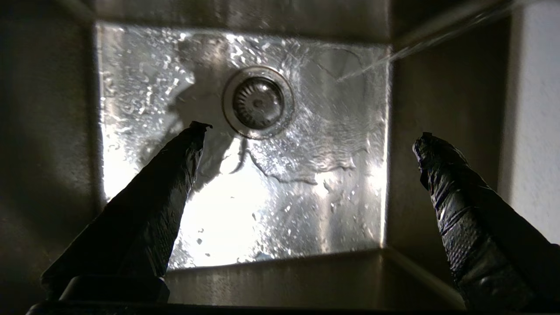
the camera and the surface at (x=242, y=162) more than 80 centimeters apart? no
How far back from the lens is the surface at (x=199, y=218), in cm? around 46.3 centimeters
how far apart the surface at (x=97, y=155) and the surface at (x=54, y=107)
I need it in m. around 0.089 meters
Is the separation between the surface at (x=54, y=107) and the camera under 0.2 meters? no
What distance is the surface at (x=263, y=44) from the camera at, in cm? around 45.0 centimeters
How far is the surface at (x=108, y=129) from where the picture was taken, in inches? around 16.1 inches
